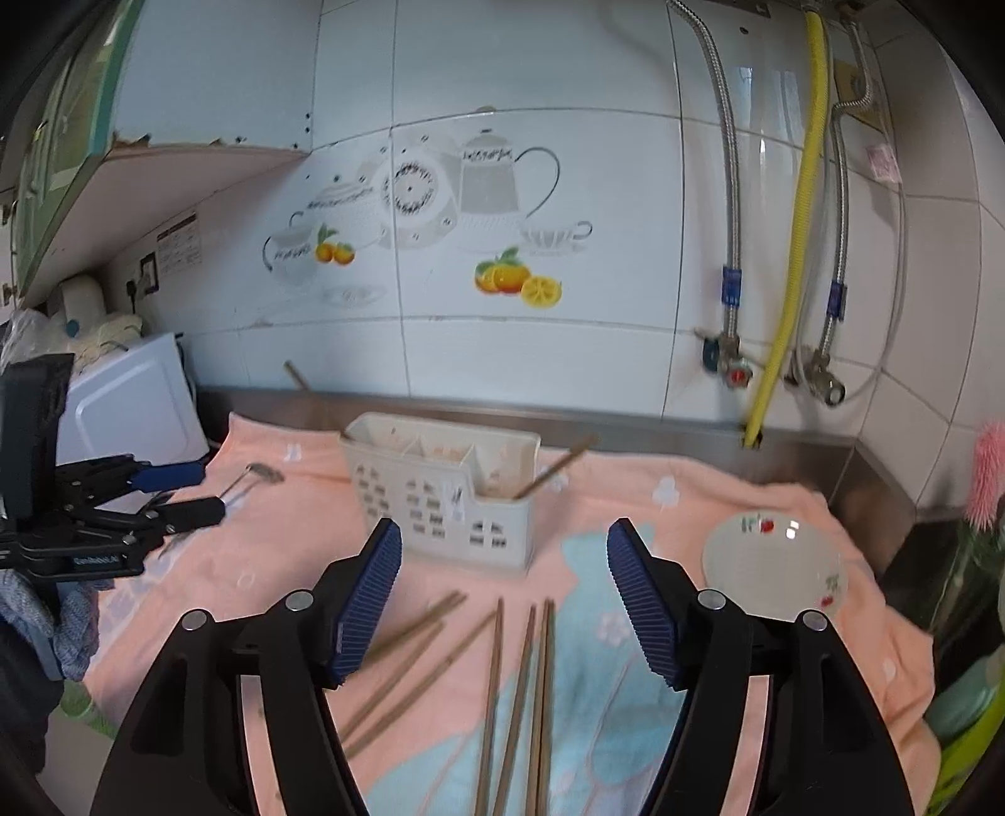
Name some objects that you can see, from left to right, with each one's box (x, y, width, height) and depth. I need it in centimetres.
- wooden chopstick: [339, 621, 106, 120]; 26.2 cm
- wooden chopstick: [345, 609, 152, 151]; 27.1 cm
- wooden chopstick: [361, 590, 106, 79]; 29.8 cm
- white plate: [702, 510, 145, 111]; 34.5 cm

